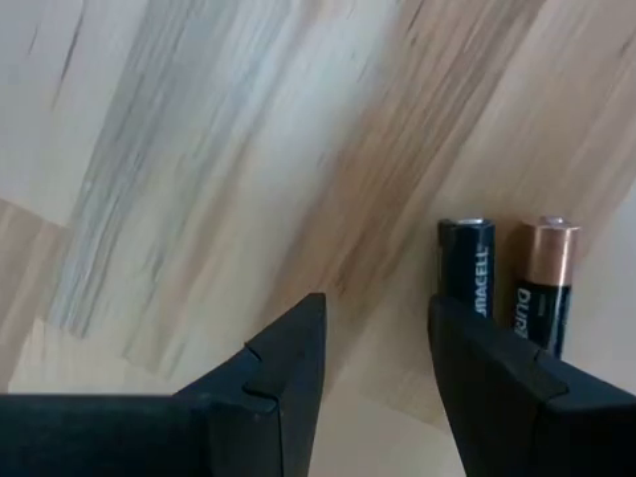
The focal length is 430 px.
The range from the camera to pixel [429, 408] is 13 cm.
From the look of it, pixel [282, 33] is 11 cm from the camera.
Along the camera's viewing axis, pixel [469, 378] is 8 cm out.
